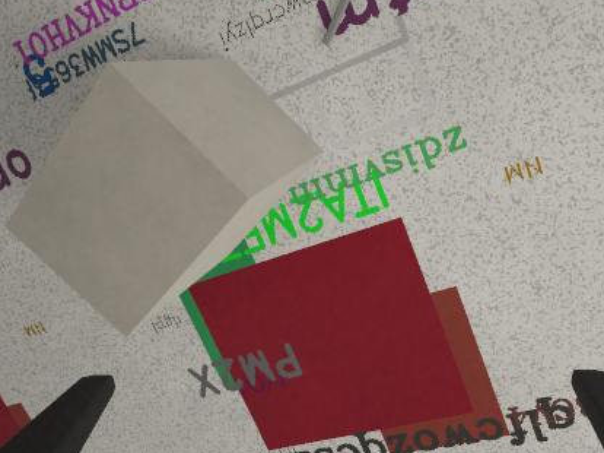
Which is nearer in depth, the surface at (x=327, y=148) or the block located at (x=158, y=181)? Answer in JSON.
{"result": "block located at (x=158, y=181)"}
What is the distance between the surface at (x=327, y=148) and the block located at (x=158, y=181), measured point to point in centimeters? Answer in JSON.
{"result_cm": 10.0}
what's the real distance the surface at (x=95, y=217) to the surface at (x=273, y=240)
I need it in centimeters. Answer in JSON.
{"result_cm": 10.6}
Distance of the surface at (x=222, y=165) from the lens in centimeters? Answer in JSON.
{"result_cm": 18.8}
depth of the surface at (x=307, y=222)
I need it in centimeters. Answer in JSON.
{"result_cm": 28.3}
